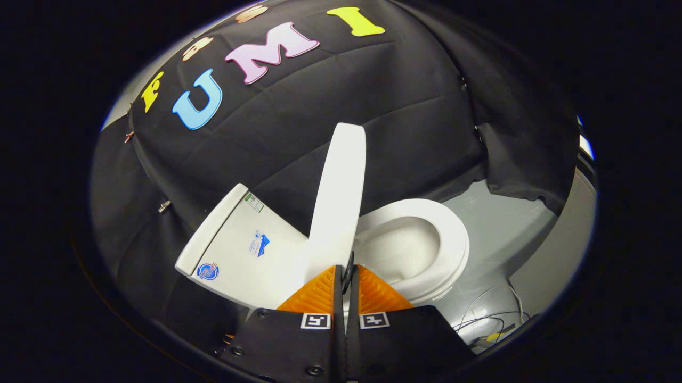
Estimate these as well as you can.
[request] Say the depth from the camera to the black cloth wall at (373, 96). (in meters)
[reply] Somewhere near 0.643 m.
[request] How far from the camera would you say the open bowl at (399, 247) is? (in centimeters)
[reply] Maybe 53.7 cm.
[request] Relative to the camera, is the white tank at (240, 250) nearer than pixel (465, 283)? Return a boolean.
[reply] true
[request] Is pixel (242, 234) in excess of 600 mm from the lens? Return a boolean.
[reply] false
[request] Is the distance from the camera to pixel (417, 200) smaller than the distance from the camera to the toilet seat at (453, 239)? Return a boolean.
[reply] false
